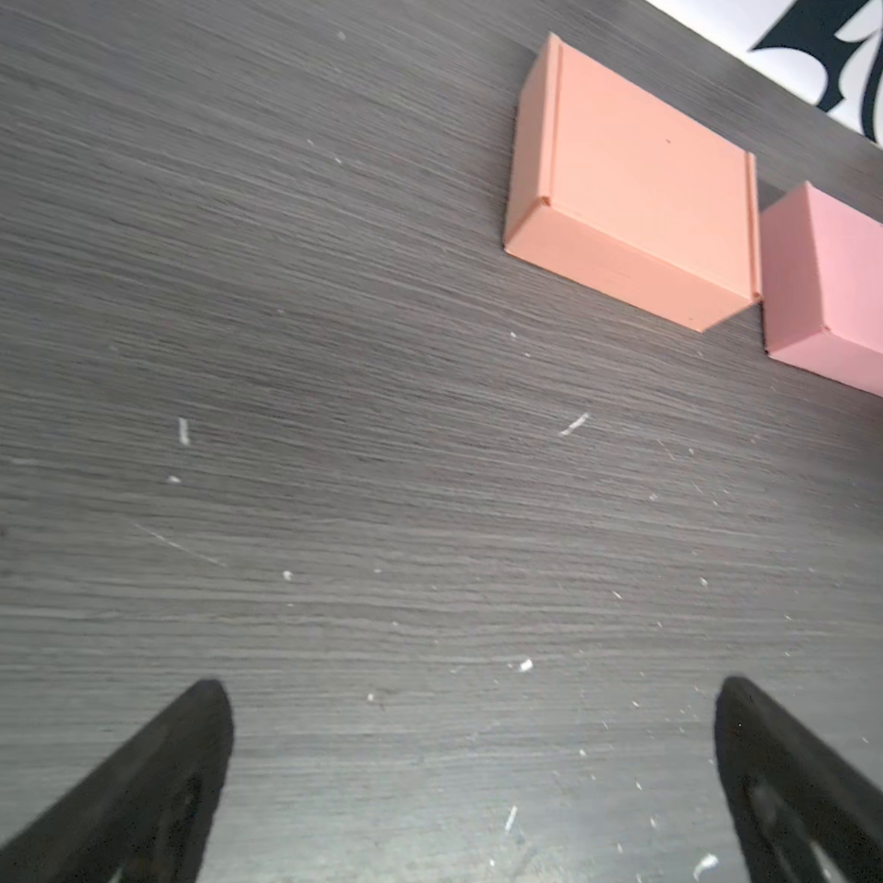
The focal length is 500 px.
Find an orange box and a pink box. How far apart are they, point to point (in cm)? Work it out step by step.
Orange box: pixel (630, 190), depth ≈ 27.1 cm
Pink box: pixel (855, 296), depth ≈ 33.7 cm
Difference in the image plane ≈ 17.6 cm
Depth difference = 33.7 − 27.1 = 6.6 cm
Total distance = √(difference in the image plane² + depth difference²) = √(17.6² + 6.6²) = 18.8 cm
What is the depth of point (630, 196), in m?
0.269
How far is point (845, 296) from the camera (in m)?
0.332
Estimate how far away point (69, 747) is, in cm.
16.8
